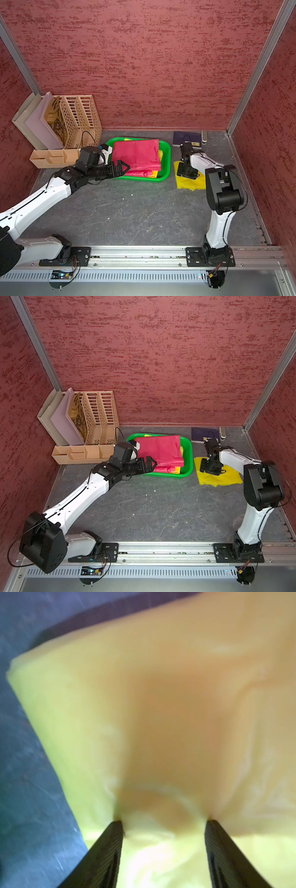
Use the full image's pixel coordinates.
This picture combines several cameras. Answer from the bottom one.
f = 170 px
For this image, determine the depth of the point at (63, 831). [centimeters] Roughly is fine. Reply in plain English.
The range from the camera to the point at (63, 831) is 12cm.
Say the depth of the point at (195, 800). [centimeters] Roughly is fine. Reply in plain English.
The point at (195, 800) sits 10cm from the camera.
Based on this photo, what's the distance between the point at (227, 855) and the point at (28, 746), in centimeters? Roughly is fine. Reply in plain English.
As the crow flies, the point at (227, 855) to the point at (28, 746) is 12cm.
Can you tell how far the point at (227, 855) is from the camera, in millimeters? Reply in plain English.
The point at (227, 855) is at a depth of 67mm.
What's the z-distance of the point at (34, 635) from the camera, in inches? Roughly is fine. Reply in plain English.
The point at (34, 635) lies at roughly 4in from the camera.
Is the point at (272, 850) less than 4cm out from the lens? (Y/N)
N.
